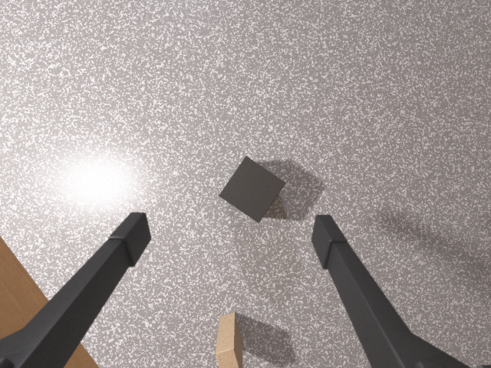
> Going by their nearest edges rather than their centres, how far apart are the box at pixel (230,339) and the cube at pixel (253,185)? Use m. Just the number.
0.126
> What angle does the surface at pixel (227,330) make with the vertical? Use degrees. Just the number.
0
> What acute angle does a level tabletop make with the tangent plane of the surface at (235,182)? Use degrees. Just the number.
0
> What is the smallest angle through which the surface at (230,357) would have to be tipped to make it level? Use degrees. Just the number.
0
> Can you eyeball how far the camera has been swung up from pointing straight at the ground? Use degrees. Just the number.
2
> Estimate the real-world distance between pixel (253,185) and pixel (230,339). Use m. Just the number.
0.166
